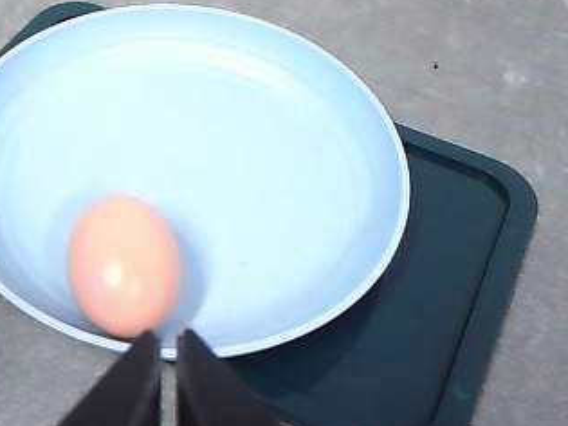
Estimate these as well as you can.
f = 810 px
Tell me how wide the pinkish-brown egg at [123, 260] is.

Around 4.2 cm

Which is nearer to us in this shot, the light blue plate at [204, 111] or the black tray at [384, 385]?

The black tray

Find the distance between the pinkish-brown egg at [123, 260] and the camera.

Around 29.8 cm

